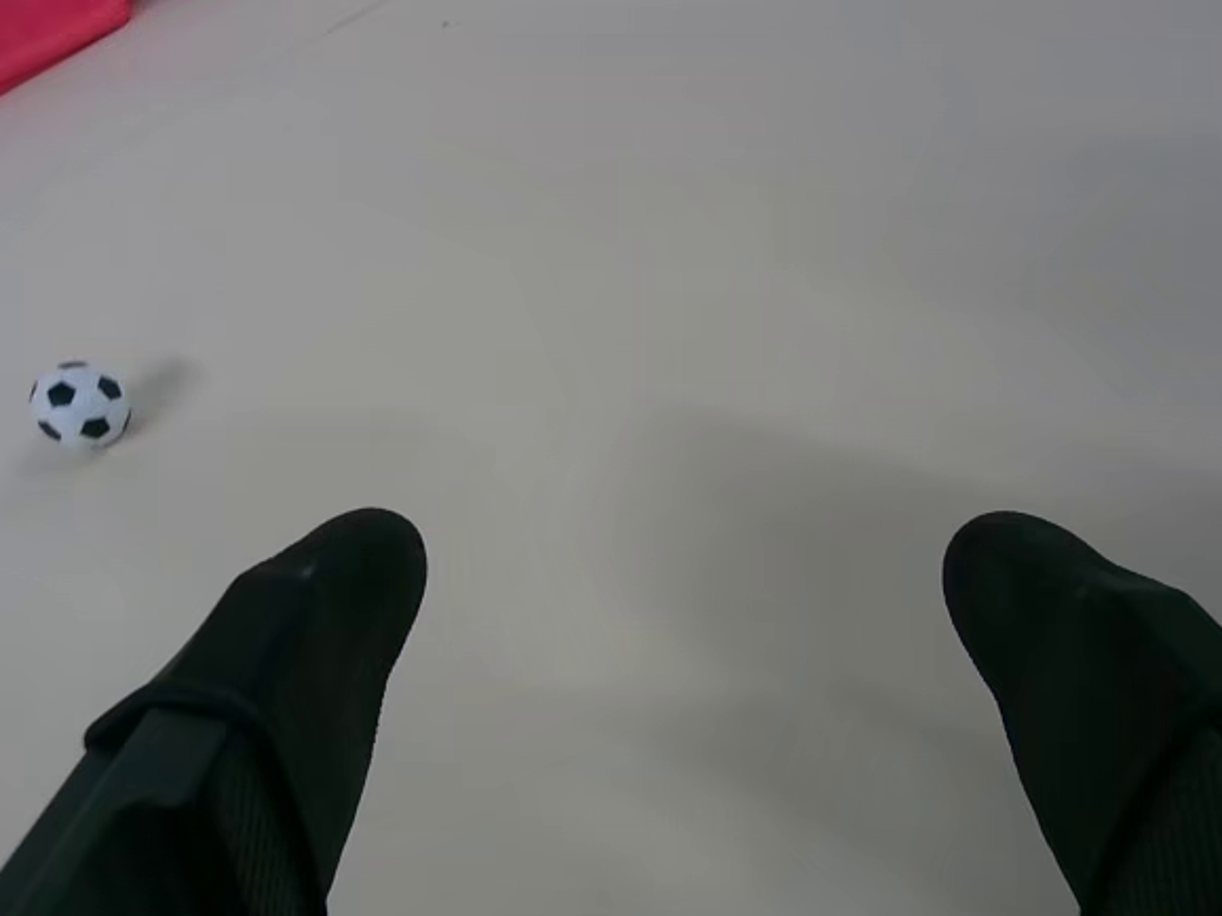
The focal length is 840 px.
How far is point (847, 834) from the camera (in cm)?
11.2
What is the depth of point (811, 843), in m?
0.114
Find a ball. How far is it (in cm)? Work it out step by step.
Position in the image: (81, 404)
Edge pixels: (59, 446), (98, 368)
Apparent span = sqrt((98 - 59)**2 + (446 - 368)**2) = 87 px
True span ~ 2.4 cm
Depth = focal length * true span / apparent span = 840 * 2.4 / 87 = 23.2 cm
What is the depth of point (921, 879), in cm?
10.4
